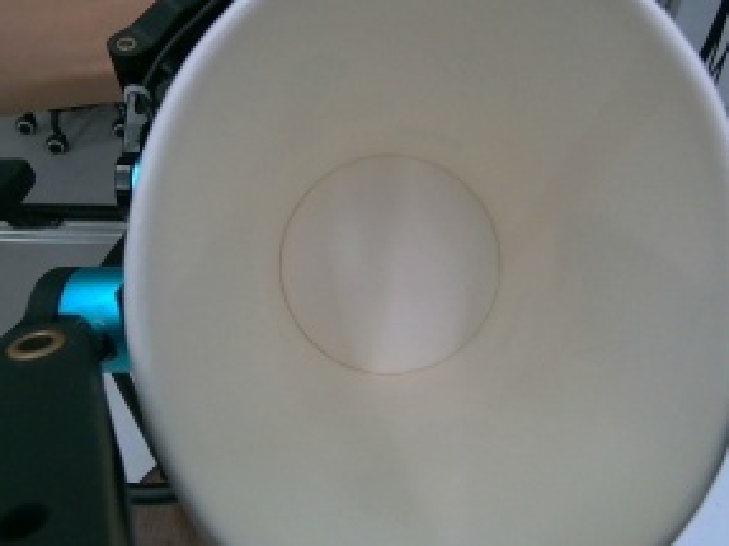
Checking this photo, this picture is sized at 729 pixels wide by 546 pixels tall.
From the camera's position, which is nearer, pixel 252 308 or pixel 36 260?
pixel 252 308

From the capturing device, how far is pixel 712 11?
6.133 feet

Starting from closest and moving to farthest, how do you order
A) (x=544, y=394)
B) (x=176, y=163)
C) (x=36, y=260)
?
1. (x=176, y=163)
2. (x=544, y=394)
3. (x=36, y=260)

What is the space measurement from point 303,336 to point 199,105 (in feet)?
0.17

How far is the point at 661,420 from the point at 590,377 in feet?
0.04

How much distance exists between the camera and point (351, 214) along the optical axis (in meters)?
0.11

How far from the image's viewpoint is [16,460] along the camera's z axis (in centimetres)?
4.8

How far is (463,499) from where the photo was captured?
0.258ft

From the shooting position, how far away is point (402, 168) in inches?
4.28

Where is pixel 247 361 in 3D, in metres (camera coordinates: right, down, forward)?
(-0.017, 0.013, 0.080)

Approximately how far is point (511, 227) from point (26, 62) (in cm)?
30.5

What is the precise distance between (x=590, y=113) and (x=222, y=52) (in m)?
0.05

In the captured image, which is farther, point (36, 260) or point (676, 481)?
point (36, 260)

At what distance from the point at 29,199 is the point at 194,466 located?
202.1 cm

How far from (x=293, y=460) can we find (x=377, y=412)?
2.1 centimetres

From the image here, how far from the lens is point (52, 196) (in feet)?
5.84

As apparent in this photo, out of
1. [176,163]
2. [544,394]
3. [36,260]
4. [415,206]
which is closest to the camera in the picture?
[176,163]

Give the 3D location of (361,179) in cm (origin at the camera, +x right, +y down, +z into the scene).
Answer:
(0.0, -1.9, 10.9)

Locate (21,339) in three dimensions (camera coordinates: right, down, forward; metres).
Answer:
(-0.040, 0.008, 0.064)

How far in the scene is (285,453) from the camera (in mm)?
77

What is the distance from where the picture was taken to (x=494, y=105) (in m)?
0.09

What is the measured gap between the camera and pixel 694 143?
69mm

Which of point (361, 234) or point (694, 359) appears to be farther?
point (361, 234)
